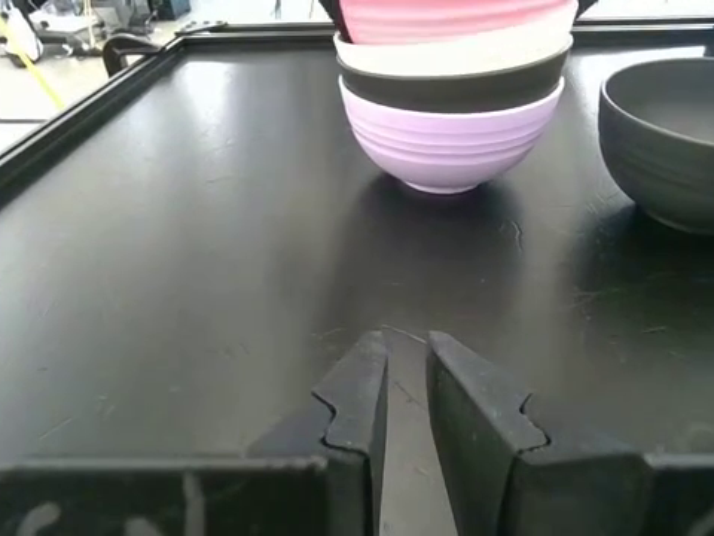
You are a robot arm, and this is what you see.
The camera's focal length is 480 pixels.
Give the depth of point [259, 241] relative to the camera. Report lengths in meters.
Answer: 0.327 m.
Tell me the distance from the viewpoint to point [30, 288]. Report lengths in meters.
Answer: 0.304 m.
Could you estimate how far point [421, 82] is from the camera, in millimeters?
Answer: 253 mm.
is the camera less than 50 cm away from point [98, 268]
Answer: Yep.
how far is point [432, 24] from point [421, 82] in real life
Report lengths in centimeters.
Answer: 2.8 cm.
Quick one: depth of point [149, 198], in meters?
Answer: 0.380 m.
